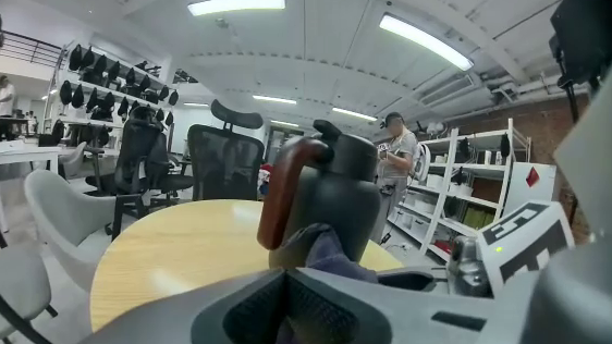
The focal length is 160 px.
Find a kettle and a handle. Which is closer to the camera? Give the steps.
Kettle: at (321, 180), depth ≈ 17.8 cm
Handle: at (304, 150), depth ≈ 14.8 cm
Compare the depths: 14.8 < 17.8
Closer: handle
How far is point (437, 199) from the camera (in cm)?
220.2
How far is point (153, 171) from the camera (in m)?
1.461
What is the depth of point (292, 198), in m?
0.151
